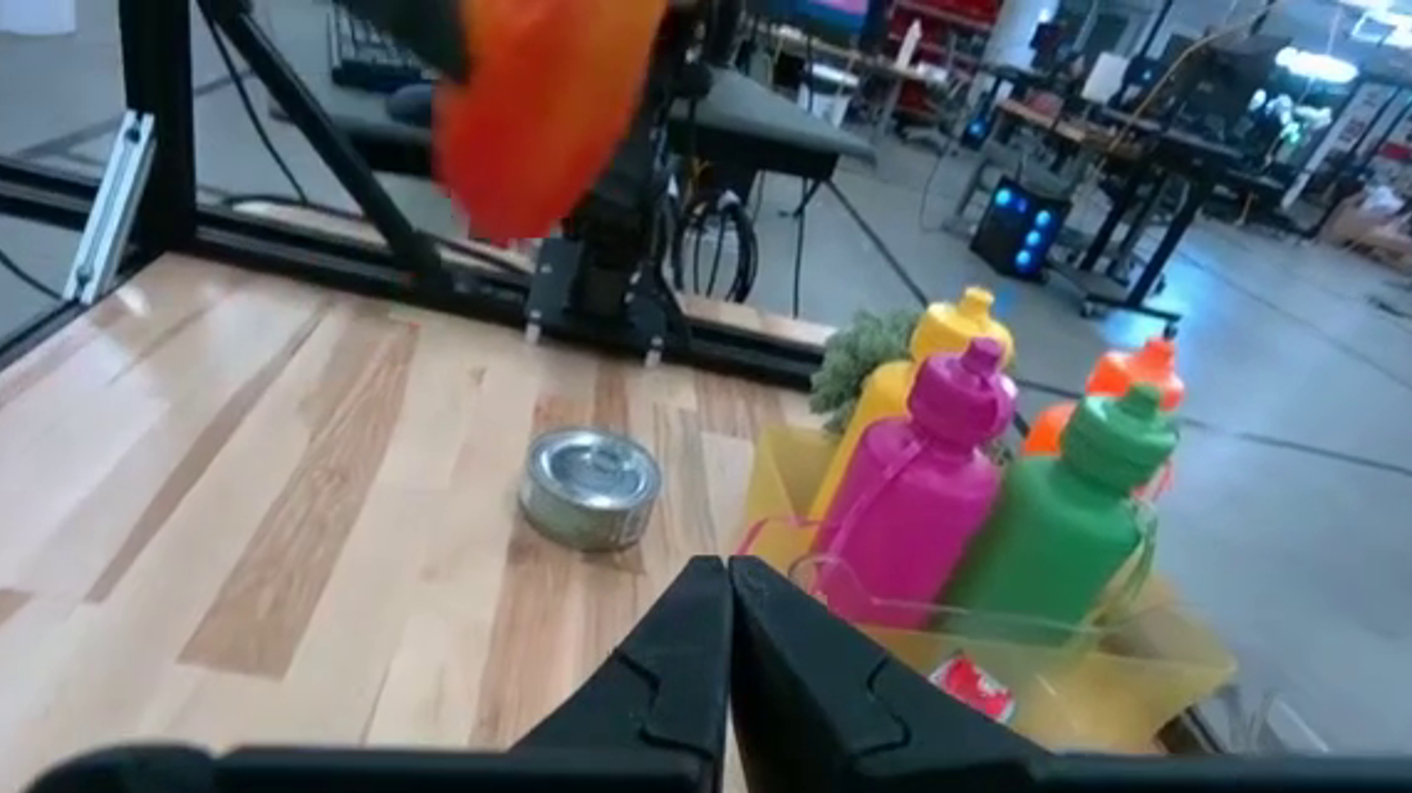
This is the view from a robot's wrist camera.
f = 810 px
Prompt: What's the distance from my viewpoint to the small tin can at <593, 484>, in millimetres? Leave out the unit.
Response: 490

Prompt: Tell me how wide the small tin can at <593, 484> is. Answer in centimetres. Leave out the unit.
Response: 8.1

